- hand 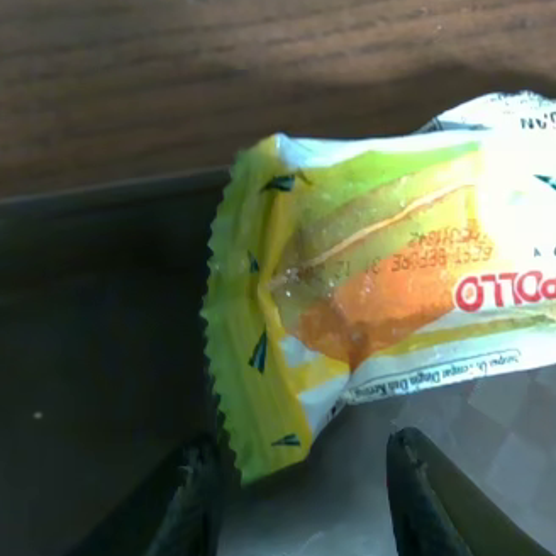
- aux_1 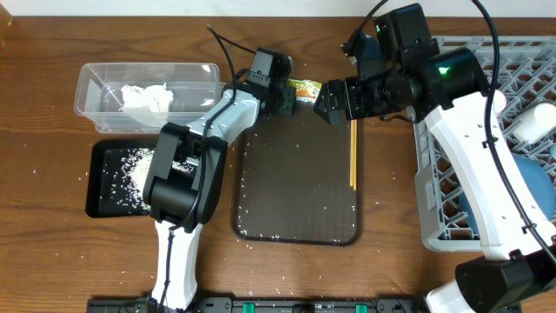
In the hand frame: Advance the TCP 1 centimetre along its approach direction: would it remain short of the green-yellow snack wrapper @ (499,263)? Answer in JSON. {"value": true}
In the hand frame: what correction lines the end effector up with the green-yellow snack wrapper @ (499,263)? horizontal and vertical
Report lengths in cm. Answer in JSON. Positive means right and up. {"right_cm": 3.8, "up_cm": 2.7}
